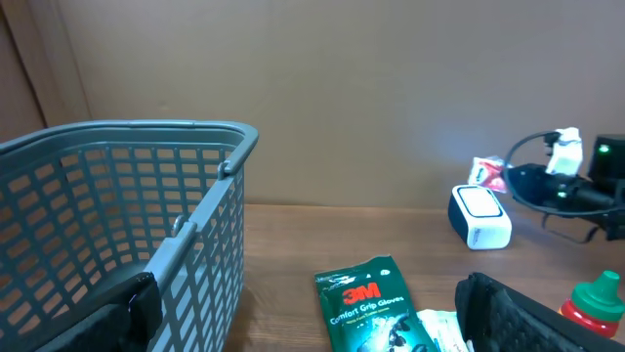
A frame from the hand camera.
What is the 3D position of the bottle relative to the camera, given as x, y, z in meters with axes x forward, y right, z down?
(0.318, 0.283, 0.132)
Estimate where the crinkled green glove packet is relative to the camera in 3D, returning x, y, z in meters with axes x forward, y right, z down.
(0.459, 0.079, 0.191)
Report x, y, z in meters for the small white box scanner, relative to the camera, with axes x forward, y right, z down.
(0.624, 0.327, 0.079)
